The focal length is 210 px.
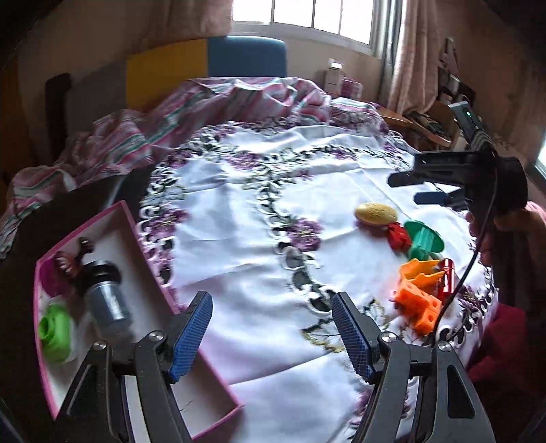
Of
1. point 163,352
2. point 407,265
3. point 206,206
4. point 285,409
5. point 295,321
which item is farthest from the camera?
point 206,206

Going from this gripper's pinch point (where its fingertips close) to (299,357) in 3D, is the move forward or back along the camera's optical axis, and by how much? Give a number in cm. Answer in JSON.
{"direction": "forward", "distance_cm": 3.0}

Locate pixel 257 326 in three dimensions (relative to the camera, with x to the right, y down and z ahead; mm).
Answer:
(-13, 81, 180)

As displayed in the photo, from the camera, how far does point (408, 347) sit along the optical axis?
6.4cm

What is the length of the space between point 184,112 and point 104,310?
25.38 inches

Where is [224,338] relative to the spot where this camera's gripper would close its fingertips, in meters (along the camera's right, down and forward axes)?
(-0.041, 0.054, 0.037)

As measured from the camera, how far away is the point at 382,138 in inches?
20.73

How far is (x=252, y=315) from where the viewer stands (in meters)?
0.188

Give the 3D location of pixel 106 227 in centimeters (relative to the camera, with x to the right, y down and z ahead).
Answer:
(-24.2, -1.6, 23.7)

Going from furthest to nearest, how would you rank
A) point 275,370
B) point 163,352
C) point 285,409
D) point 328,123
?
point 328,123 → point 275,370 → point 285,409 → point 163,352

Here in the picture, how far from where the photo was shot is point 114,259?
0.692 feet

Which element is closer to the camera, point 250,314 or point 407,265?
point 250,314

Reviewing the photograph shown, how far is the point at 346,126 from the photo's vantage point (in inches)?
20.59

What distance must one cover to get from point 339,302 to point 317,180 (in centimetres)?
29.5

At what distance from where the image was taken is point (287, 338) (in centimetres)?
17.3

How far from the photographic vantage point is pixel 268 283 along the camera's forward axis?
21.5cm

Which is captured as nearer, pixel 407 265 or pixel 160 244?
pixel 407 265

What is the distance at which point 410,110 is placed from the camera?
1128 mm

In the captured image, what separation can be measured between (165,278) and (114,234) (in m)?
0.123

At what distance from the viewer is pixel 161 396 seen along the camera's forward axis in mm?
43

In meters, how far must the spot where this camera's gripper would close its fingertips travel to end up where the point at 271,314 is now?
0.071

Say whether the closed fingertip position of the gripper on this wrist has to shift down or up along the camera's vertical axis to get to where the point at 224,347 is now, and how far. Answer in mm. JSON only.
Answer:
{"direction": "down", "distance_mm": 60}

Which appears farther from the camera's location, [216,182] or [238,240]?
[216,182]

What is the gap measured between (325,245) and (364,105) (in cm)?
57.0

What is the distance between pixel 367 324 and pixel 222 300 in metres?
0.148

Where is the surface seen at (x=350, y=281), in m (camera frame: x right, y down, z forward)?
(0.089, 0.049, 0.220)

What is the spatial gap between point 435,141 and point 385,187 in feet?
4.726
